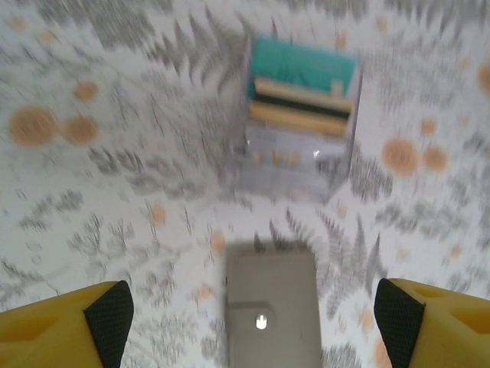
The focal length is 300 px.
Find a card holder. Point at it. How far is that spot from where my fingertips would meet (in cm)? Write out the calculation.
Where the fingertips would meet: pixel (253, 293), depth ~ 9.4 cm
Card holder: pixel (272, 318), depth ~ 26.0 cm
Ahead = object depth - fingertip depth = 26.0 - 9.4 = 16.6 cm
Right of the fingertips ~ 2.0 cm
Down from the fingertips ~ 8.3 cm
Straight-line distance = sqrt(ahead**2 + right**2 + down**2) = sqrt(16.6**2 + 2.0**2 + 8.3**2) = 18.7 cm
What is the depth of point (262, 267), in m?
0.267
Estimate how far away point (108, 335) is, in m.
0.080
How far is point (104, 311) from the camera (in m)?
0.078
